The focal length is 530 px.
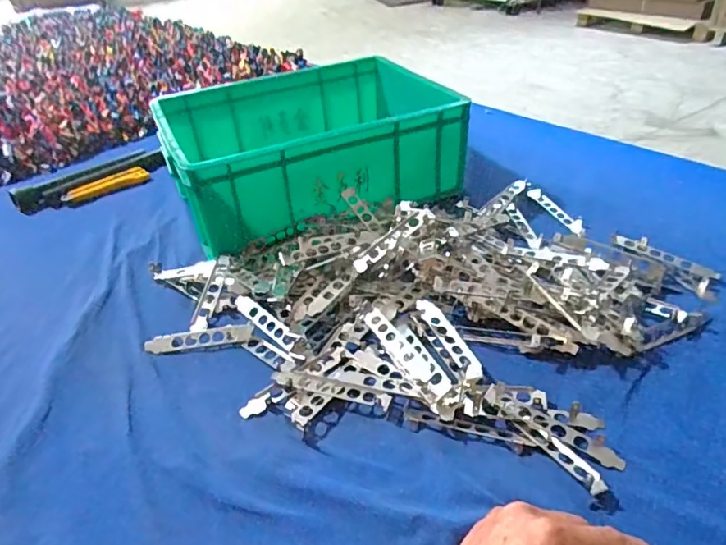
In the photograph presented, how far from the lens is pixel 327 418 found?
483 millimetres

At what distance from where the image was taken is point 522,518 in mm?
331

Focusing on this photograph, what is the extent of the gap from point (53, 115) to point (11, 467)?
93.6 centimetres

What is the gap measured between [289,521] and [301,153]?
1.400 ft

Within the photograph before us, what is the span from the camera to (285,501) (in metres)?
0.430

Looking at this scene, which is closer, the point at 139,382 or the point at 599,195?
the point at 139,382

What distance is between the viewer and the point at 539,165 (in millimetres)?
898

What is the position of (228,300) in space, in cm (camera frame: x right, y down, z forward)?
(-16.1, 3.4, 63.6)

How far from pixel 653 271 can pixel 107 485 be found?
61.0 centimetres

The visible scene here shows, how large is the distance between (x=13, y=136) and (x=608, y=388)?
116.6cm

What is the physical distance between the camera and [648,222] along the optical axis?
28.21 inches

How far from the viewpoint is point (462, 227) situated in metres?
0.674

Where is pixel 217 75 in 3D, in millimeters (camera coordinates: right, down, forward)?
(-369, -501, 1346)

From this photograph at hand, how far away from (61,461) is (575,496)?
1.420 ft

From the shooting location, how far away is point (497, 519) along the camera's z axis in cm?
34.2

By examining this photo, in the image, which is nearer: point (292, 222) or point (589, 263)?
point (589, 263)

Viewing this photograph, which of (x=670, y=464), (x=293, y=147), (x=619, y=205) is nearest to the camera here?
(x=670, y=464)

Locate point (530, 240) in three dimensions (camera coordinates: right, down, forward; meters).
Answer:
(0.218, -0.041, 0.689)

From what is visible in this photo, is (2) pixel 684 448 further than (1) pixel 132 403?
No

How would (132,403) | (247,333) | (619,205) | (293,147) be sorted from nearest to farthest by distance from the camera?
(132,403), (247,333), (293,147), (619,205)

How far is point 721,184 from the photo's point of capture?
2.555 ft

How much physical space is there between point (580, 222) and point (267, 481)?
0.519 m

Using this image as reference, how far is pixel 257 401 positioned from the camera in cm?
50.8
